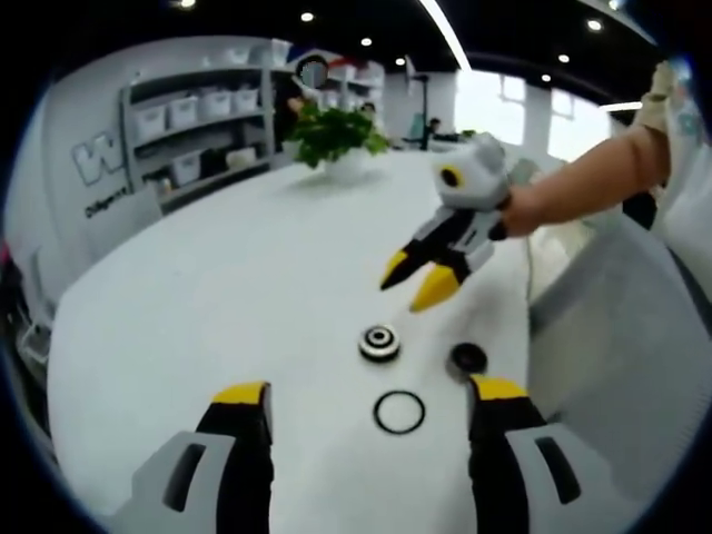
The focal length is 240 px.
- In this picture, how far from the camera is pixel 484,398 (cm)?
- roughly 8.4 cm
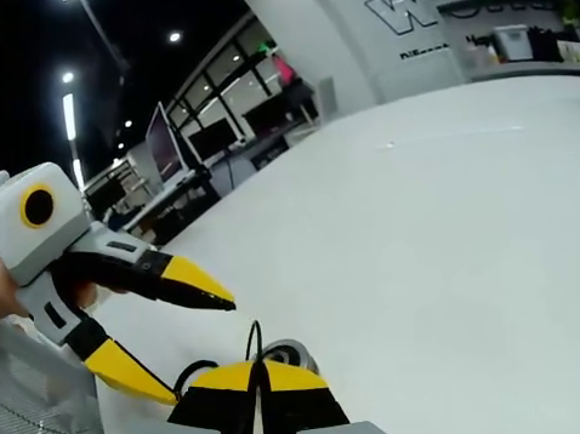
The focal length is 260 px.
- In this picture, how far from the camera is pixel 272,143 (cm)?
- roughly 217.6 cm
